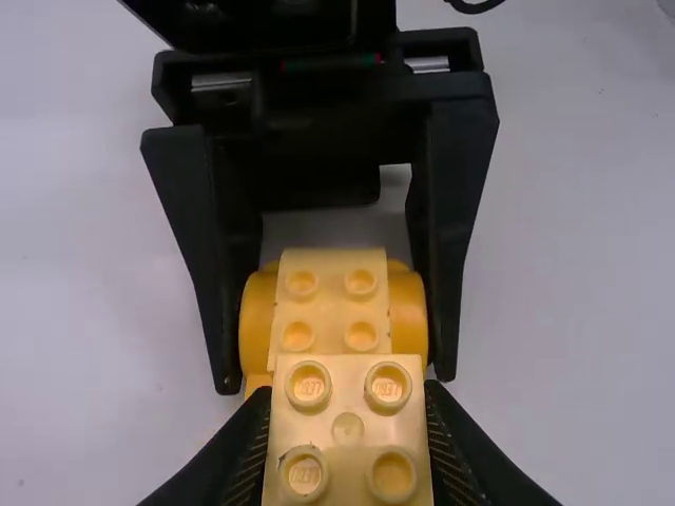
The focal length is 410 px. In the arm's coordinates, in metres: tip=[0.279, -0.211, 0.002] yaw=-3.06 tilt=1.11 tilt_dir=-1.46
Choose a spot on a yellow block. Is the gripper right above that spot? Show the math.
Yellow block: pixel (348, 464)
Spot straight below the gripper: (348, 406)
Offset right in the picture ≈ 0.000 m
Offset up in the picture ≈ -0.012 m
Picture right, in the arm's axes = (cos(yaw), sin(yaw)) = (cos(-3.06), sin(-3.06)) = (-0.997, -0.082)
Picture up, in the arm's axes = (-sin(yaw), cos(yaw)) = (0.082, -0.997)
Move = offset right * picture right + offset up * picture up = 0.000 * (-0.997, -0.082) + (-0.012) * (0.082, -0.997) = (-0.001, 0.012) m
Target = tip + move = (0.279, -0.211) + (-0.001, 0.012) = (0.278, -0.199) m
Length of the move = sqrt((-0.001)^2 + 0.012^2) = 0.012 m
Lined up (within 0.02 m)? 0.012 < 0.02, so yes
